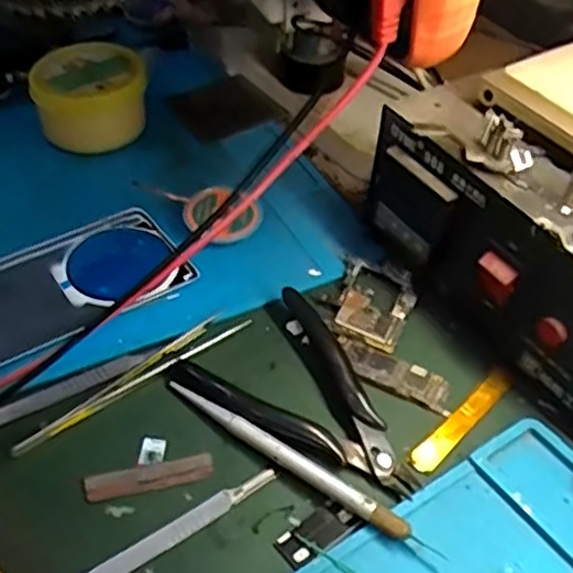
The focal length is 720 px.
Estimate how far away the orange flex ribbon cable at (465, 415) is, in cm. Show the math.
Edges: (414, 469), (508, 374)
Actual span across the line of sight ~ 6.2 cm
Span in pixels = sqrt((508 - 414)**2 + (469 - 374)**2) = 134 px
Distance from the camera = focal length * actual span / span in pixels = 720 * 6.2 / 134 = 33.3 cm
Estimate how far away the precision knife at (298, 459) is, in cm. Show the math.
Edges: (169, 382), (414, 539)
Actual span across the line of sight ~ 12.9 cm
Span in pixels = sqrt((414 - 169)**2 + (539 - 382)**2) = 291 px
Distance from the camera = focal length * actual span / span in pixels = 720 * 12.9 / 291 = 31.9 cm
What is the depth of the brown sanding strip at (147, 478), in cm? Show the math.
Edges: (84, 491), (213, 464)
Actual span across the line of sight ~ 5.8 cm
Span in pixels = sqrt((213 - 84)**2 + (491 - 464)**2) = 132 px
Distance from the camera = focal length * actual span / span in pixels = 720 * 5.8 / 132 = 31.6 cm
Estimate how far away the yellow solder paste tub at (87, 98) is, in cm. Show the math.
Edges: (28, 86), (147, 86)
Actual span across the line of sight ~ 8.0 cm
Span in pixels = 147 - 28 = 119 px
Distance from the camera = focal length * actual span / span in pixels = 720 * 8.0 / 119 = 48.4 cm
